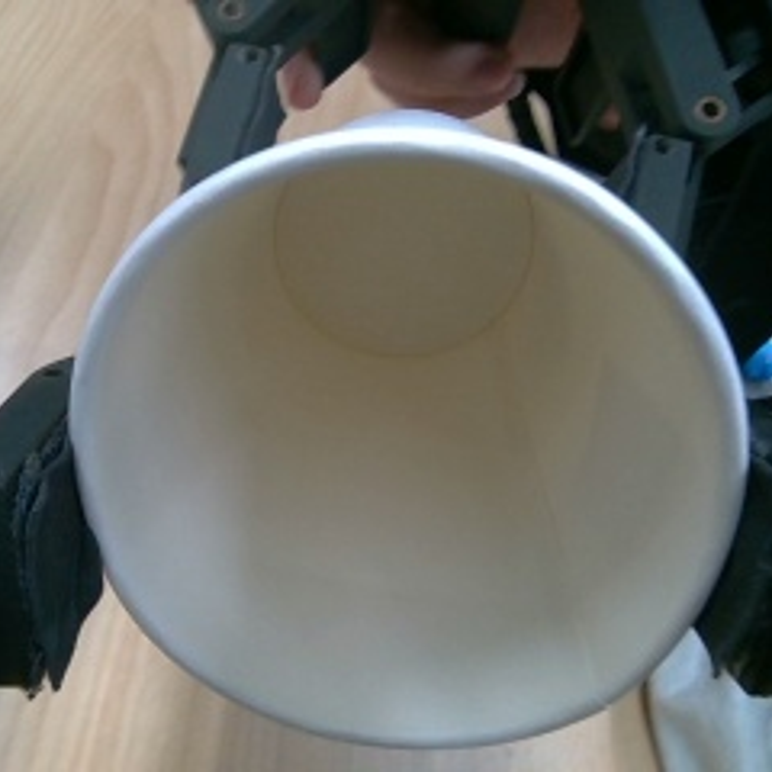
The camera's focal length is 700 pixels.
measured depth of the cup at 410,400: 5.5 inches.
width of the cup at 410,400 in scene: 2.8 inches.
